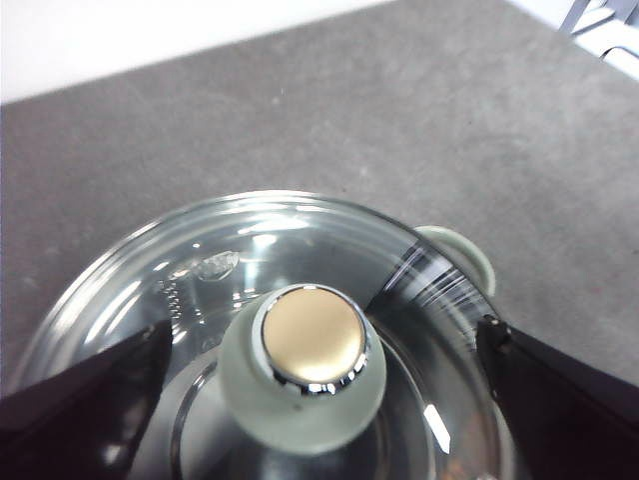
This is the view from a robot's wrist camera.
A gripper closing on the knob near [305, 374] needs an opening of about 6.8 cm.
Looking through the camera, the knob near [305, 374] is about 17.2 cm away.
